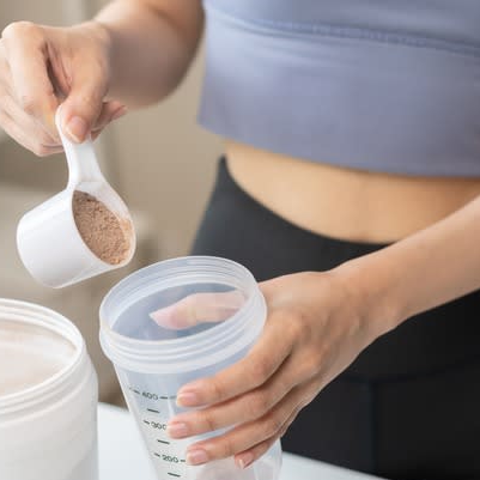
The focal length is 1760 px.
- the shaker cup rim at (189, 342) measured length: 0.087 m.
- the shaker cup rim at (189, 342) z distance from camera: 0.903 m.
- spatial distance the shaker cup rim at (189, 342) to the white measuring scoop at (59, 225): 0.112 m.
